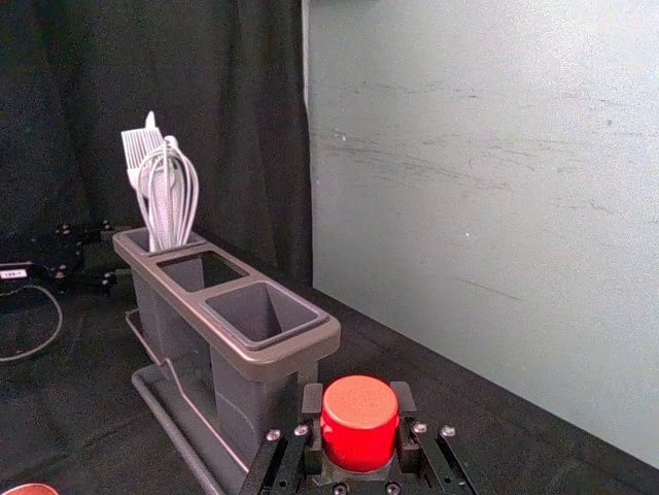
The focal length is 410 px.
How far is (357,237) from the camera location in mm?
938

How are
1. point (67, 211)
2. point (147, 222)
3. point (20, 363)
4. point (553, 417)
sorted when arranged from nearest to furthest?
point (147, 222) → point (553, 417) → point (20, 363) → point (67, 211)

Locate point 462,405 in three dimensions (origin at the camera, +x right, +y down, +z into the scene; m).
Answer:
(0.129, 0.152, 0.389)

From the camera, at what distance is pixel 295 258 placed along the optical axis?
1.051m

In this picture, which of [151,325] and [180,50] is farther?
[180,50]

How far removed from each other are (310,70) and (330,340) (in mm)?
838

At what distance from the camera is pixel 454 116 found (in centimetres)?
69.3

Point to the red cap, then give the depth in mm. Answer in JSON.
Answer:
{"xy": [360, 421], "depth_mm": 133}

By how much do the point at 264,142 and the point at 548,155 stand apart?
608mm

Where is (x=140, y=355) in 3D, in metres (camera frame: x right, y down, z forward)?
(-0.211, 0.119, 0.451)

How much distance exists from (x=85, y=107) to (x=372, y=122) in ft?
1.828

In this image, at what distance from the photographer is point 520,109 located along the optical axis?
613 mm

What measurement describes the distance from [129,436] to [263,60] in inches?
31.10

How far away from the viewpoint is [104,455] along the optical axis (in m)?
0.334

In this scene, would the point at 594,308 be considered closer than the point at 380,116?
Yes

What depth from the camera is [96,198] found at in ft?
2.730

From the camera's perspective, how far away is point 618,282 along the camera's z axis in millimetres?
574

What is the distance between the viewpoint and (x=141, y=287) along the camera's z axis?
13.57 inches
